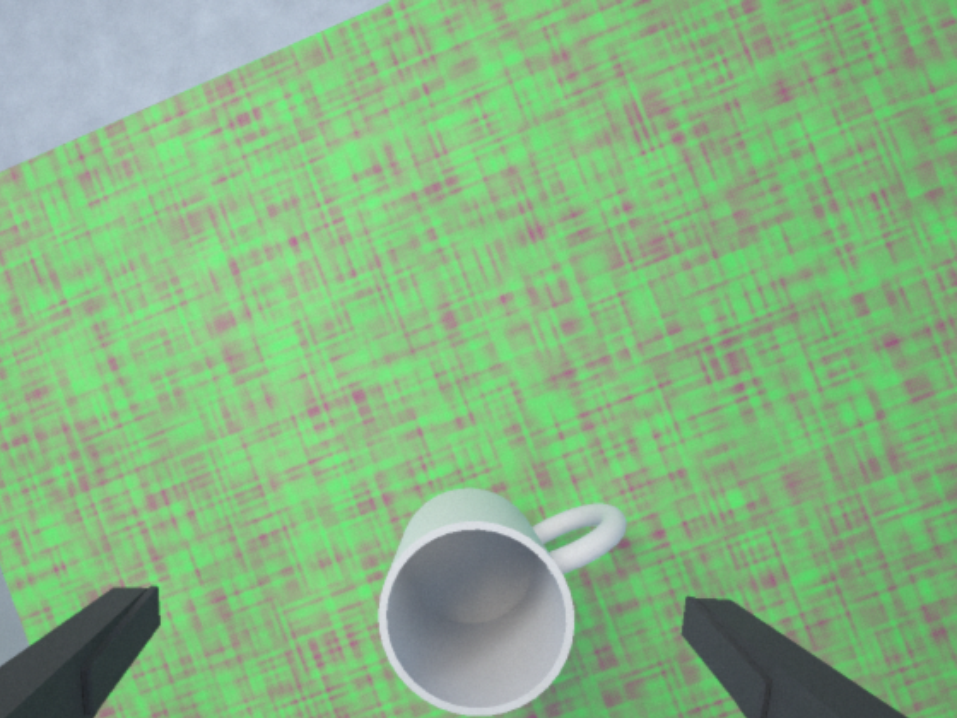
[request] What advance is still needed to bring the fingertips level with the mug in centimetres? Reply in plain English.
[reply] Along where the gripper points, the separation between its tips and the mug is 17.8 centimetres.
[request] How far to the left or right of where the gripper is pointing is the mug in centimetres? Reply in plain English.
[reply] The left/right gap between the gripper fingers and the mug measures 3.9 centimetres to the right.
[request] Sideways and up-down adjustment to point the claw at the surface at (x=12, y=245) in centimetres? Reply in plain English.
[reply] You point straight at the surface at (x=12, y=245) after moving 22.4 centimetres to the left and 9.0 centimetres up.
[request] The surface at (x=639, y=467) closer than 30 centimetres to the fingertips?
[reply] Yes.
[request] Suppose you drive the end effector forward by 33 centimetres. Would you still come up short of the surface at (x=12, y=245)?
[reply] No.
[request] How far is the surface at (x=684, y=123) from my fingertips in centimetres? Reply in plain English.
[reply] The gap between the jaw tips and the surface at (x=684, y=123) is about 30.2 centimetres.
